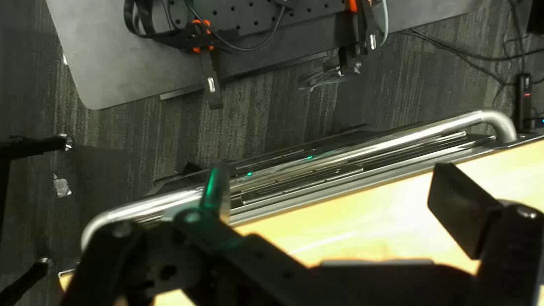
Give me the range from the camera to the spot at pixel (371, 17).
I'd estimate 52.1 centimeters.

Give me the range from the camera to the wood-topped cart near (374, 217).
I'd estimate 53.6 centimeters.

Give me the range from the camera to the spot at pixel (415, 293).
I'd estimate 8.5 centimeters.

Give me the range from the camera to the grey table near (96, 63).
I'd estimate 52.6 centimeters.

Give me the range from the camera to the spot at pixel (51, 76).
I'd estimate 131.4 centimeters.

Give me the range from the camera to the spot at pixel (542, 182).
I'd estimate 54.0 centimeters.

